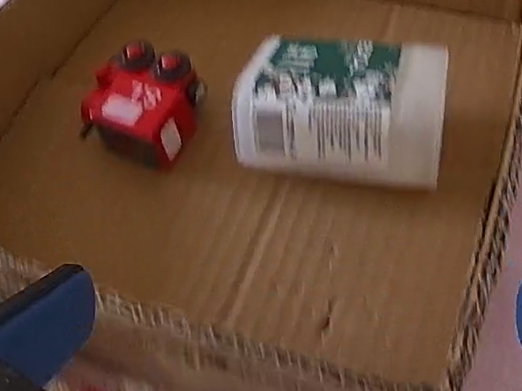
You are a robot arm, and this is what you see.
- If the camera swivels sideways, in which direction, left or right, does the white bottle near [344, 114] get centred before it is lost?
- right
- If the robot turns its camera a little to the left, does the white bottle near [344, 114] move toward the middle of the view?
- no
